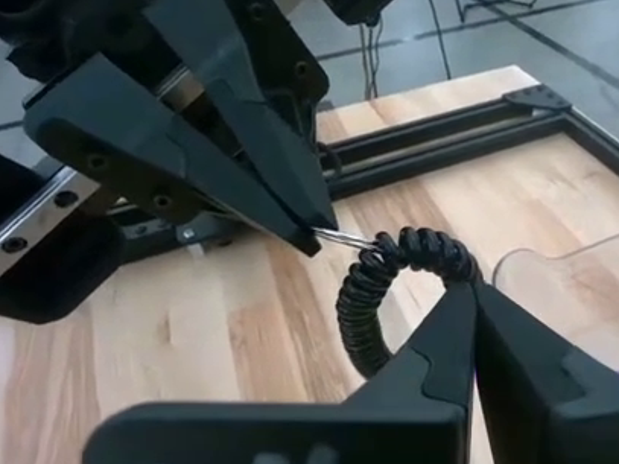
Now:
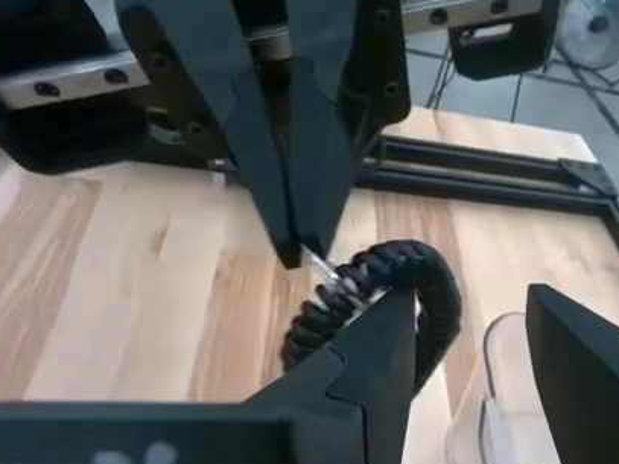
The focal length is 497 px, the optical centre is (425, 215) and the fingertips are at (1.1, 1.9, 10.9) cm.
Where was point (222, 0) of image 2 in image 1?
[116, 75]
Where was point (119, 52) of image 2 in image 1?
[55, 175]
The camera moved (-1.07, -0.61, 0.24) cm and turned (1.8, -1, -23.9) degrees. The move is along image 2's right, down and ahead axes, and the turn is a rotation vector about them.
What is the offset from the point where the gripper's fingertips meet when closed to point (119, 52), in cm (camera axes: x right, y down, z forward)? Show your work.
Same point in image 1: (55, 175)
Lens distortion: small
With the camera's turn undone = (55, 175) rotated by (-1.8, 1, 23.9) degrees = (114, 49)
Disparity in x = 114 - 119 = -5 px, too small to triangulate
Estimated depth ≈ 15.1 cm
Right of the camera = (x - centre x) × depth / focal length = (119 - 425) × 15.1 / 497 = -9.3 cm
Down from the camera = (y - centre y) × depth / focal length = (52 - 215) × 15.1 / 497 = -5.0 cm
From the fingertips = (right, down, depth) - fingertips = (-9.3, -5.0, 15.1) - (1.1, 1.9, 10.9) = (-10.4, -6.9, 4.2) cm
Would the fingertips close on that exact spot? no
